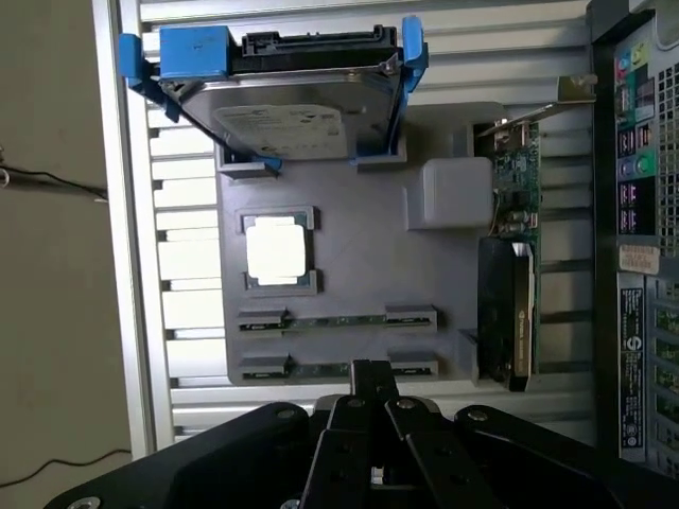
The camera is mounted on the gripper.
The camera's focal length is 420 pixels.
Depth of pixel (x=176, y=352) from the viewer? [cm]
33.5
In three-dimensional space, how far apart are pixel (x=23, y=24) and pixel (x=176, y=352)? [cm]
147.2
Which one's further back, pixel (x=308, y=333) or pixel (x=19, y=306)?
pixel (x=19, y=306)
Next: pixel (x=210, y=469) or pixel (x=399, y=195), which is closer to the camera?
pixel (x=210, y=469)
what depth is pixel (x=561, y=142) at
[cm]
31.4
camera to pixel (x=23, y=24) distance pls
[cm]
126.0
distance from pixel (x=308, y=333) to pixel (x=561, y=142)? [cm]
24.2
